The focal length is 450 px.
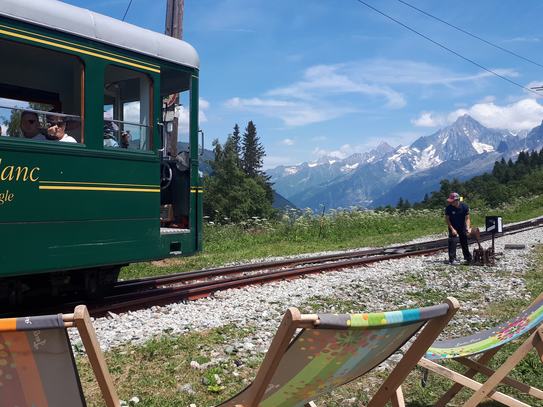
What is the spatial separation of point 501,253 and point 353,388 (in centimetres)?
949

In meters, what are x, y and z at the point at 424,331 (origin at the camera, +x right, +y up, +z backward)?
(0.67, -0.56, -2.04)

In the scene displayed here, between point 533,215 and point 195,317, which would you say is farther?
point 533,215

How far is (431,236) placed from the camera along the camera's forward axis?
17.0 metres

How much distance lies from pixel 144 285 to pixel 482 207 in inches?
1009

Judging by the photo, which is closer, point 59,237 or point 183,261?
point 59,237

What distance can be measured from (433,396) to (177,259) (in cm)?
825

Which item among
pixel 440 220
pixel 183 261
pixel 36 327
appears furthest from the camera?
pixel 440 220

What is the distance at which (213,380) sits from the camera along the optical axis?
3651 mm

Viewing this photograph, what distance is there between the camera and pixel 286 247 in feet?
44.4

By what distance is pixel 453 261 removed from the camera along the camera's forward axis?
10467 millimetres

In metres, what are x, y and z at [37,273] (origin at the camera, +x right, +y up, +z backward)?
(-2.57, -0.77, -4.79)

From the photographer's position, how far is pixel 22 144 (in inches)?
179

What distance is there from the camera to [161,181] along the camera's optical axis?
685cm

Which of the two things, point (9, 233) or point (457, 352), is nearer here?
point (457, 352)

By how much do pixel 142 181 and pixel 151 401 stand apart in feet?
10.0

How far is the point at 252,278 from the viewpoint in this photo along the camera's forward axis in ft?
25.8

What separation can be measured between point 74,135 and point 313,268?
215 inches

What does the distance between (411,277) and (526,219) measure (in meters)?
16.7

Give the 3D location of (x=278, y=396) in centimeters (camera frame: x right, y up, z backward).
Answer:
(3, -91, -214)

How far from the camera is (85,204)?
5.11 meters

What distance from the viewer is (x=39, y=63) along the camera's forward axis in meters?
5.37

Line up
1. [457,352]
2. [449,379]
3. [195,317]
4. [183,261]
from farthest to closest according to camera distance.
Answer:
1. [183,261]
2. [195,317]
3. [449,379]
4. [457,352]
